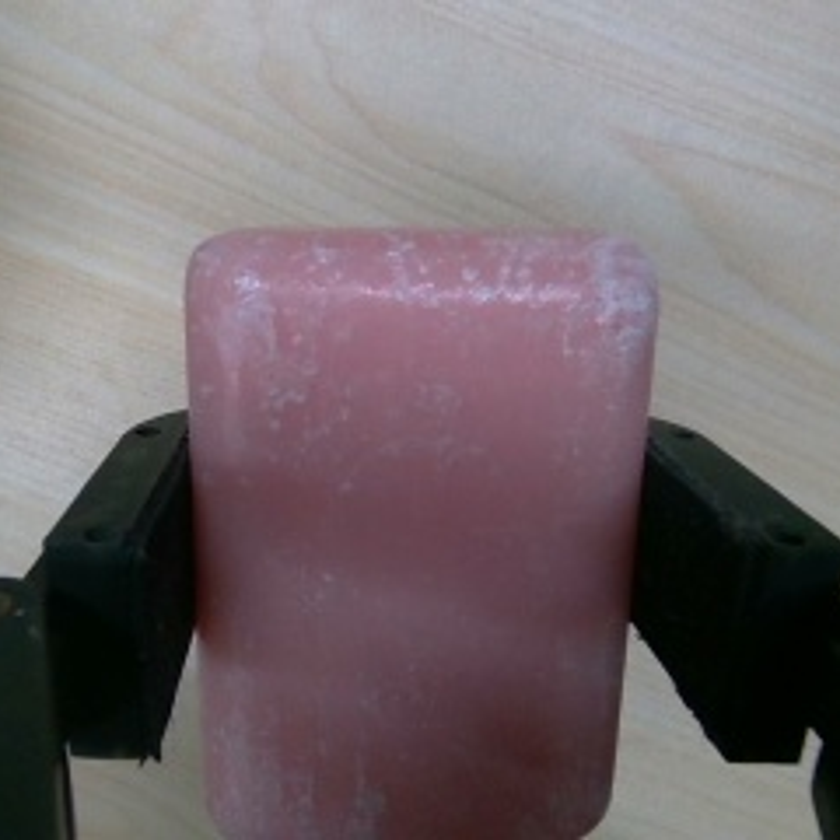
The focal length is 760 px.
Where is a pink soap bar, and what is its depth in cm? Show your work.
Location: (418, 362)
Edge pixels: (197, 535), (631, 535)
Apparent size = 631 - 197 = 434 px
Physical size ≈ 4.9 cm
Depth = focal length * physical size / apparent size = 760 * 4.9 / 434 = 8.6 cm
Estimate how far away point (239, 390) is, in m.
0.08
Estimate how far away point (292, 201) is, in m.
0.17
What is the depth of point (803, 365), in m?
0.17
